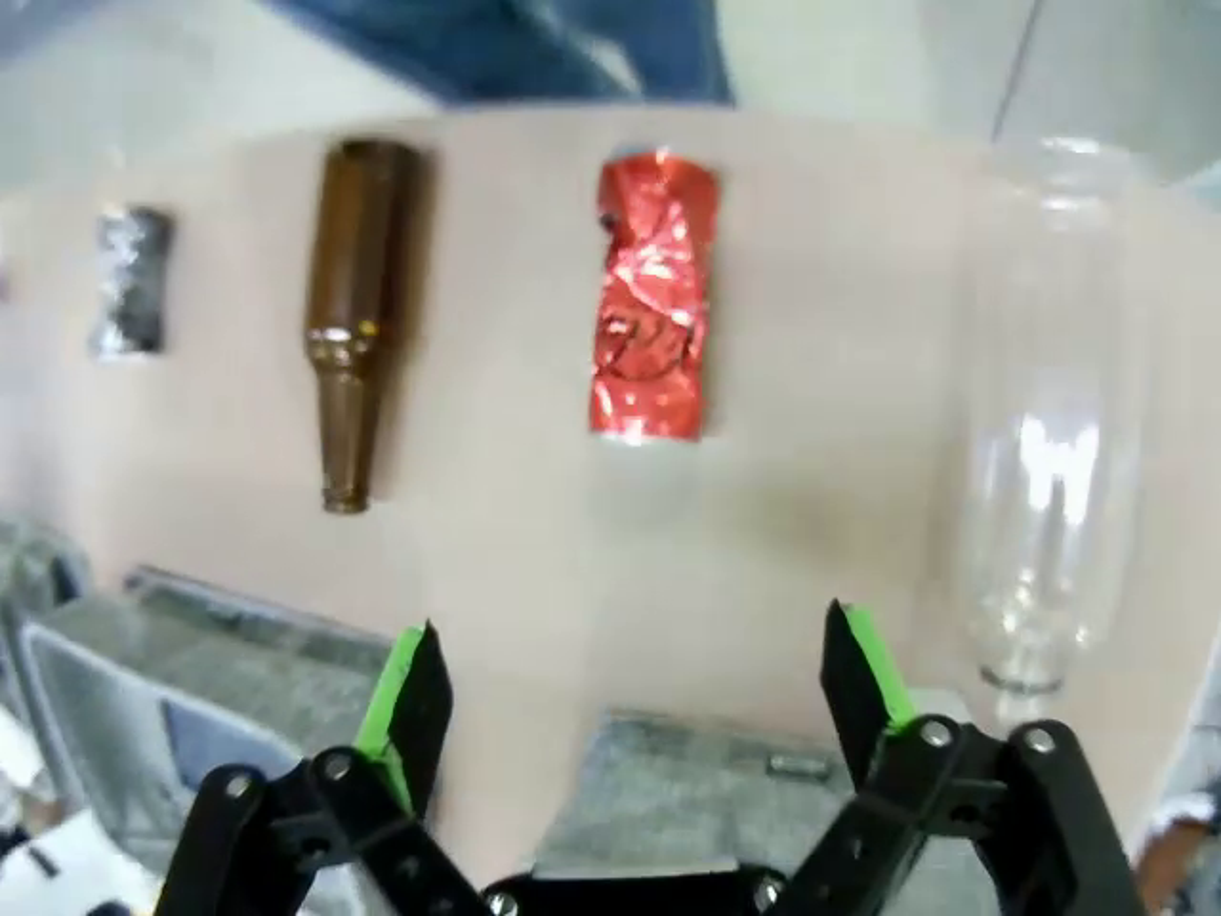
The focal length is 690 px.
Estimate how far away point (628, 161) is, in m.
0.270
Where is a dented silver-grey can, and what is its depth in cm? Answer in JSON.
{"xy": [128, 281], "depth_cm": 37.0}
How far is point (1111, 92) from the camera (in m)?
0.923
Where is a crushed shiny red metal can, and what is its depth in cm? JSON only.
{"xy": [655, 294], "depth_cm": 27.7}
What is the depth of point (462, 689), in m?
0.376
